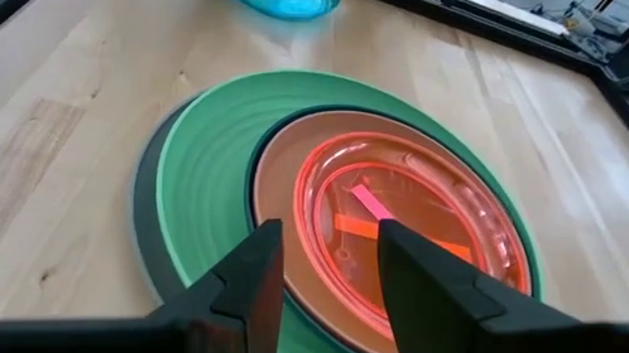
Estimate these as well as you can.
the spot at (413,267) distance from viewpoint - 8.2cm
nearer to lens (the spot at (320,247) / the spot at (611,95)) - The spot at (320,247)
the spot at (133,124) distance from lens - 29.2cm
